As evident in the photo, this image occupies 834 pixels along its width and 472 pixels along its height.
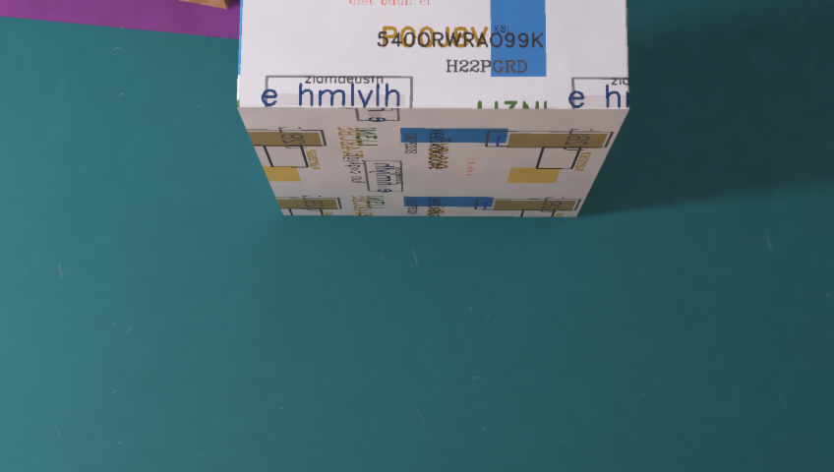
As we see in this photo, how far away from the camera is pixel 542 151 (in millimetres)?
693

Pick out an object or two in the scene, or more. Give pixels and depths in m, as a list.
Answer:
- box (433, 103): 0.623 m

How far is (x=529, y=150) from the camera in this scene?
2.269ft

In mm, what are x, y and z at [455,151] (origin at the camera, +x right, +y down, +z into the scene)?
(19, -41, 694)

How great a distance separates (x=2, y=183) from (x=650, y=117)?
39.0cm

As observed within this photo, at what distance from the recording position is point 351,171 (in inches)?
28.88

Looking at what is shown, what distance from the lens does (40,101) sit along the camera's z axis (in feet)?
2.79

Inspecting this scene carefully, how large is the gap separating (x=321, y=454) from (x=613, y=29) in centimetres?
31.5

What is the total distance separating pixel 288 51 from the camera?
0.63 meters

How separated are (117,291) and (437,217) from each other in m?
0.19

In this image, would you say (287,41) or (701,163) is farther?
(701,163)

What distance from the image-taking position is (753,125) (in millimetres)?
847

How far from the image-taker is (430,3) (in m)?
0.63

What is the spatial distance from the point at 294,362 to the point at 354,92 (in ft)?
0.79

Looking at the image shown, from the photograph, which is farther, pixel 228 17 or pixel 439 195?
pixel 228 17

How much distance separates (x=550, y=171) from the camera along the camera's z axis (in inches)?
28.77

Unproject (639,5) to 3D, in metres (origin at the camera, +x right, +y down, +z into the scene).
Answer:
(0.136, -0.141, 0.863)

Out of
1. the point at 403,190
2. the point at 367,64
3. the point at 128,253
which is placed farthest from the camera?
the point at 128,253
